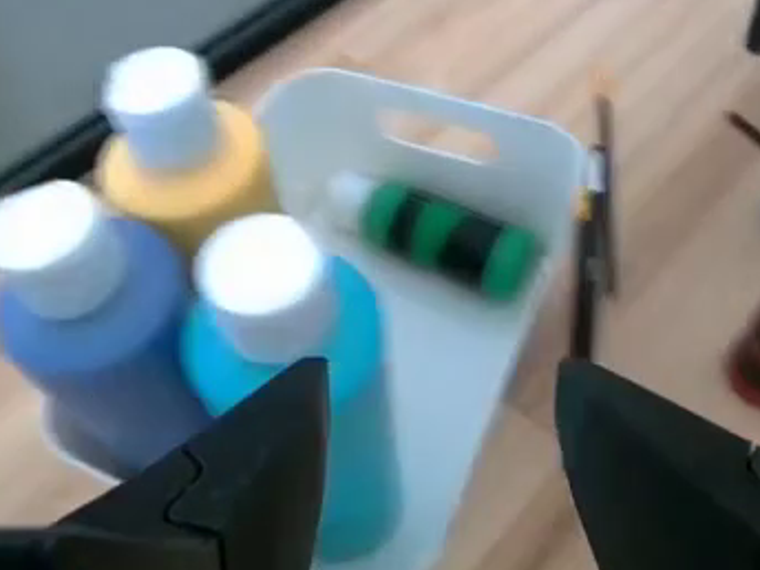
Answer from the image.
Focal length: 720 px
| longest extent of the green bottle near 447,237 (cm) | 10.4 |
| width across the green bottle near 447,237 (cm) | 3.1 |
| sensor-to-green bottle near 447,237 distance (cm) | 31.9 |
